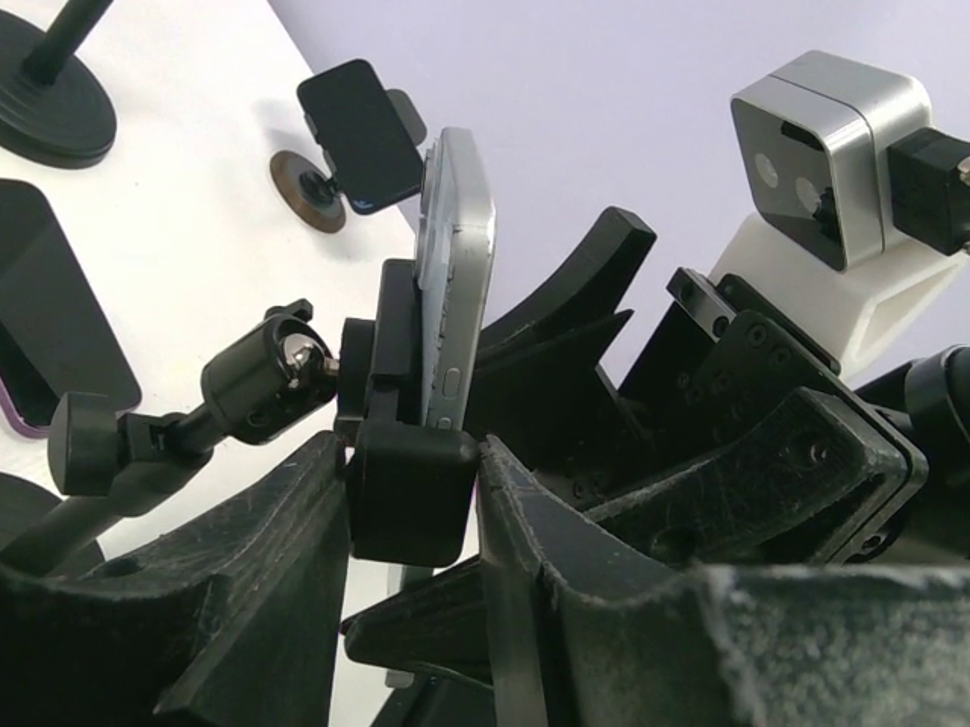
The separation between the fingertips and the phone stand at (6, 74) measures 39.8 centimetres.
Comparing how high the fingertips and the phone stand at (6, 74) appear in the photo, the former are lower.
